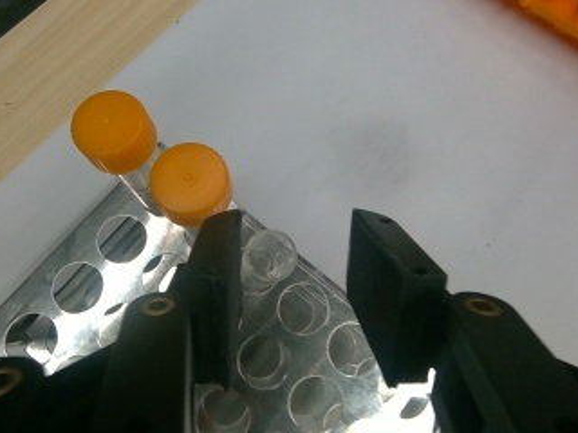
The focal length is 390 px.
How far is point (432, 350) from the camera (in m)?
0.077
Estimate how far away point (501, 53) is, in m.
0.267
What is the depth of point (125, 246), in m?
0.150
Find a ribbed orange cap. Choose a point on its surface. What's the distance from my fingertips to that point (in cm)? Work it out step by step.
Where the fingertips would meet: pixel (293, 242), depth ≈ 11.4 cm
Ribbed orange cap: pixel (112, 125), depth ≈ 10.3 cm
Ahead = object depth - fingertip depth = 10.3 - 11.4 = -1.1 cm
Right of the fingertips ≈ -4.8 cm
Down from the fingertips ≈ -3.2 cm
Straight-line distance = sqrt(ahead^2 + right^2 + down^2) = sqrt((-1.1)^2 + (-4.8)^2 + (-3.2)^2) = 5.9 cm
